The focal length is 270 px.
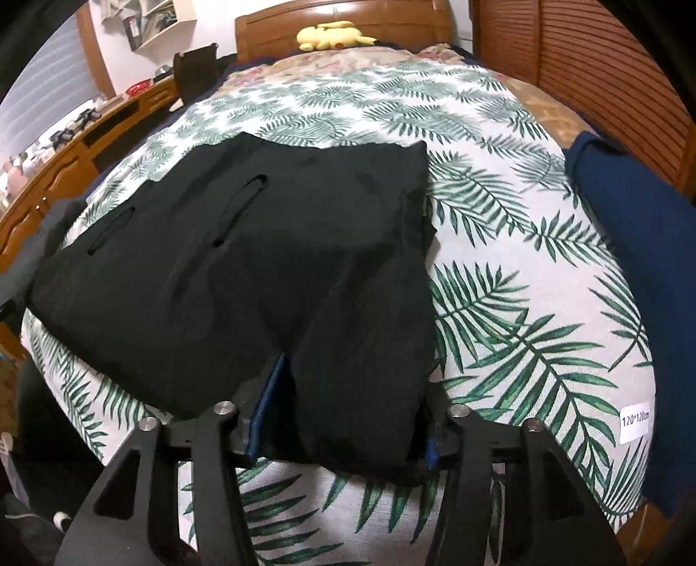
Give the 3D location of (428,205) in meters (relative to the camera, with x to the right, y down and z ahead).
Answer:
(0.080, -0.074, 0.223)

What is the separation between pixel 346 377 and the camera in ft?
0.370

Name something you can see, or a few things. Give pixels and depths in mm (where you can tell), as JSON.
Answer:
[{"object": "black garment", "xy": [261, 261]}, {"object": "leaf-print bed cover", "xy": [522, 283], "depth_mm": 151}]

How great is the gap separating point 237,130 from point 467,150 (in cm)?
45.6

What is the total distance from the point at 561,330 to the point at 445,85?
22.55 inches

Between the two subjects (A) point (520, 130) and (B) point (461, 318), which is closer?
(B) point (461, 318)

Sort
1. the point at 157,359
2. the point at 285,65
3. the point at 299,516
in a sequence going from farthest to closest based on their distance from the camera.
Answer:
the point at 285,65, the point at 157,359, the point at 299,516

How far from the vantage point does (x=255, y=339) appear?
139 mm

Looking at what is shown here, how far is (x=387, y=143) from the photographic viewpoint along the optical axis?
0.314 m

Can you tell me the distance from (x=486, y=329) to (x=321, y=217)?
0.136 metres

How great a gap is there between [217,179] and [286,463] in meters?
0.291

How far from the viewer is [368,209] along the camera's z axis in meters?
0.193

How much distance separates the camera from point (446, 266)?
0.567ft

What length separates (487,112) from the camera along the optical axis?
1.088 ft

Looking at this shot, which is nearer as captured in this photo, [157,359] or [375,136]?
[157,359]

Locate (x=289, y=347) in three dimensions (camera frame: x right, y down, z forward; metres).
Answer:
(-0.026, 0.030, 0.133)

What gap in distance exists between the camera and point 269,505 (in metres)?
0.091

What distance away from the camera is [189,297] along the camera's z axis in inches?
6.26
